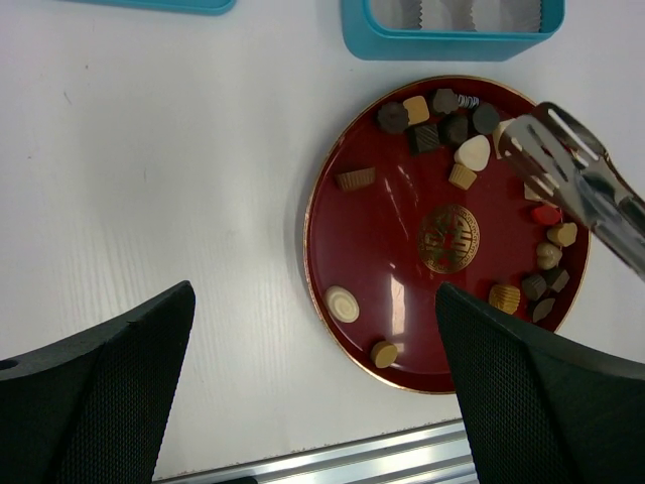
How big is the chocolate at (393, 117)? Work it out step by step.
Physical size ≈ 2.7 cm
Edge pixels: (393, 102), (393, 133)
Size in the image = 133 − 102 = 31 px
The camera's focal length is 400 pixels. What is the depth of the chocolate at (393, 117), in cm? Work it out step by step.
Depth = focal length × physical size ÷ size in the image = 400 × 2.7 ÷ 31 = 34.8 cm
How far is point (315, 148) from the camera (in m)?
0.356
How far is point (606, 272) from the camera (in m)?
0.446
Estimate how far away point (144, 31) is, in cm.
31.6
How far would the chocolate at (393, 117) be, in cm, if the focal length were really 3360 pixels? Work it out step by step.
Depth = focal length × physical size ÷ size in the image = 3360 × 2.7 ÷ 31 = 292.6 cm
